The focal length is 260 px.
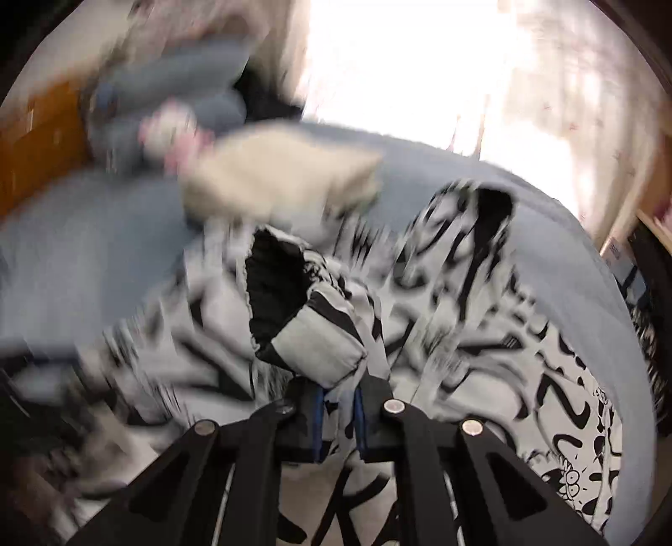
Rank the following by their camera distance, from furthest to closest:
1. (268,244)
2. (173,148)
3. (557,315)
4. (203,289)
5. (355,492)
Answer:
(173,148)
(557,315)
(203,289)
(355,492)
(268,244)

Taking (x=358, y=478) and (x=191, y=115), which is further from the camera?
(x=191, y=115)

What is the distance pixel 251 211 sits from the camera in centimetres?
33.1

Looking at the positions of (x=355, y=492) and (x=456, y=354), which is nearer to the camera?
(x=355, y=492)

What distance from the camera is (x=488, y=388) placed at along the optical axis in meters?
0.216

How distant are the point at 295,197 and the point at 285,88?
3.945ft

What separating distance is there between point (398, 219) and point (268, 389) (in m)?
0.384

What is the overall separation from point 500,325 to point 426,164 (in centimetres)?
61.8

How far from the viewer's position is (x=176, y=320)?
7.81 inches

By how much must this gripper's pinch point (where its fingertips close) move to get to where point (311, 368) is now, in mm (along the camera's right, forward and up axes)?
(-10, -42, 9)

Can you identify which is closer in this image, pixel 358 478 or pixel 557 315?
pixel 358 478

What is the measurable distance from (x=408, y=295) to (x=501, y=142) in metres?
1.091

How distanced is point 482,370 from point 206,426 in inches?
10.48

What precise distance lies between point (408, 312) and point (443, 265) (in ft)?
0.322

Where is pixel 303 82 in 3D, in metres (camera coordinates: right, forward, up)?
(-0.170, 1.006, 1.067)

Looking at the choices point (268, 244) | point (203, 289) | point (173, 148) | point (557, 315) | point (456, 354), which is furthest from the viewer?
point (173, 148)

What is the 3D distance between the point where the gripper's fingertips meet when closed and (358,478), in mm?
117

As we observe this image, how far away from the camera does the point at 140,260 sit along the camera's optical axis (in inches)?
12.46

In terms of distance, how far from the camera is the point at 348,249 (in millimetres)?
344

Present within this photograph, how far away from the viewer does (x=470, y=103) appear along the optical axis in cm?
81.2

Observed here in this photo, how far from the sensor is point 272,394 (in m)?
0.154

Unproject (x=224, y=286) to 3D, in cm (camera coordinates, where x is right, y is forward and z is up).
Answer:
(-10.2, 21.7, 0.3)

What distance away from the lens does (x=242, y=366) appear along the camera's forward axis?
0.167 metres

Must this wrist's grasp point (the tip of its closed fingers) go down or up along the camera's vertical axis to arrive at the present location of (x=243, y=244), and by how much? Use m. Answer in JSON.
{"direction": "up", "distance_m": 0.088}

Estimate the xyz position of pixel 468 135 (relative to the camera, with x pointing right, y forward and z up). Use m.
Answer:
(0.606, 0.916, 0.710)

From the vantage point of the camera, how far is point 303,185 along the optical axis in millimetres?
346

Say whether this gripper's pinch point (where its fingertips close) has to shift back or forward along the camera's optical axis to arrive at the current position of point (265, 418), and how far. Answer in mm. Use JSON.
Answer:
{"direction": "back", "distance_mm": 60}
